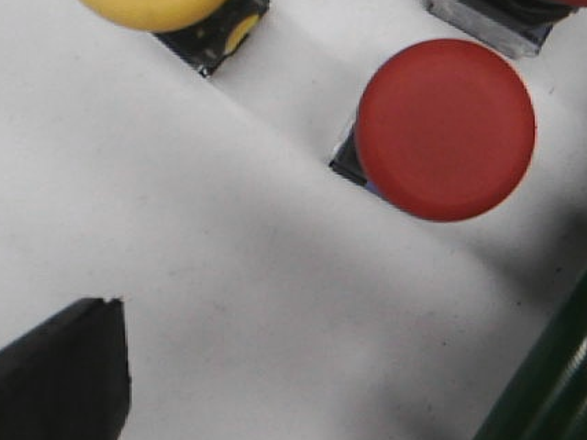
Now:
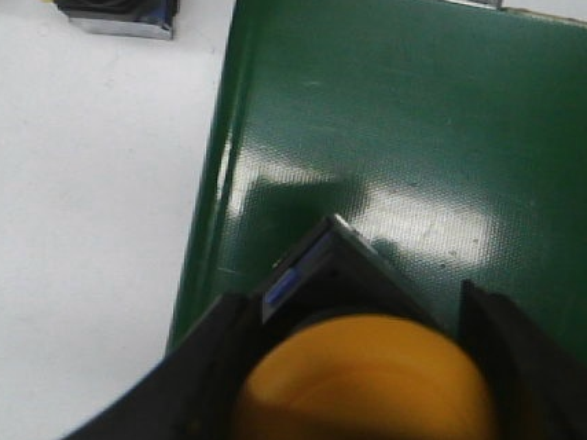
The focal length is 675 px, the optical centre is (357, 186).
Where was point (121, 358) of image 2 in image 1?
[307, 388]
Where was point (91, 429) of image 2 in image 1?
on the gripper
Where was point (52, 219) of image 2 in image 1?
[299, 202]
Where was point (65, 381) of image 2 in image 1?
[236, 389]
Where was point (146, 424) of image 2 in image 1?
on the gripper
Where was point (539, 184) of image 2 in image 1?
out of view
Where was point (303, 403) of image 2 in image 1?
out of view
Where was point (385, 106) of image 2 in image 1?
out of view
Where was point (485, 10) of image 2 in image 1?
out of view
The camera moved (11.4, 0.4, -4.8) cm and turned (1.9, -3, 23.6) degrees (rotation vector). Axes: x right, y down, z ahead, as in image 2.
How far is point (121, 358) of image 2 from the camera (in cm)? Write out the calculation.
In image 1: (307, 388)
Lens distortion: small
Corrected for the turn = (307, 388) rotated by (-1.9, 3, -23.6) degrees = (432, 408)
Shift in x = 432 − 121 = 311 px
Pixels from centre = 432 − 357 = 75 px
Depth = (focal length × move right − pixels from centre × move ahead) / shift = (675 × 11.4 − 75 × (-4.8)) / 311 = (7695 − (-360)) / 311 = 8055 / 311 = 25.9 cm
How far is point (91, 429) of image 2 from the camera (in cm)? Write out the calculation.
In image 1: it moves with the camera, so can't triangulate
Depth ≈ 7.1 cm
